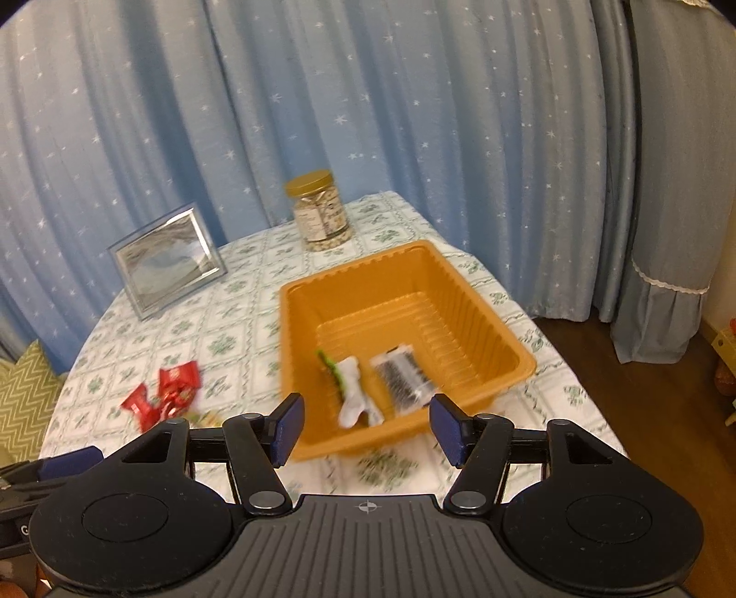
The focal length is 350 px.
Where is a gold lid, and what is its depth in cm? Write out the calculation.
Location: (310, 183)
Endpoints: (285, 192), (332, 175)
Size in pixels = √((332 − 285)² + (192 − 175)²) = 50 px
Physical size ≈ 9.2 cm
Distance from the camera = focal length × physical size / size in pixels = 350 × 9.2 / 50 = 64.4 cm
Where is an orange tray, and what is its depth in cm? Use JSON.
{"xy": [469, 295], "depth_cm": 34.7}
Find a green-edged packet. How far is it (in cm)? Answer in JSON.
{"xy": [352, 391], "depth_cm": 33.5}
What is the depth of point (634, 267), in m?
0.984
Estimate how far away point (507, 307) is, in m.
0.414
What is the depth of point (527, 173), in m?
0.978
